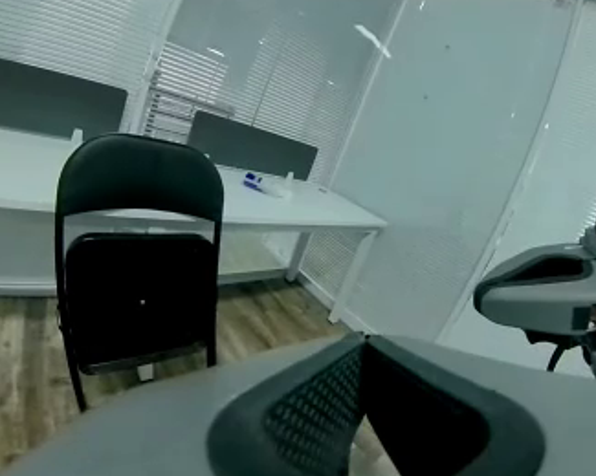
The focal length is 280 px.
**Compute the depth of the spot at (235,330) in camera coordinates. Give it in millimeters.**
1492

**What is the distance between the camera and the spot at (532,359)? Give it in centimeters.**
98.2

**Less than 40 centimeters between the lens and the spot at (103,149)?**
no

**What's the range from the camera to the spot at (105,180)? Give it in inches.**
24.3

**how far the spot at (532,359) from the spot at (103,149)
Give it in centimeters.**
179.7

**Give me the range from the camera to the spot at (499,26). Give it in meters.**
0.979

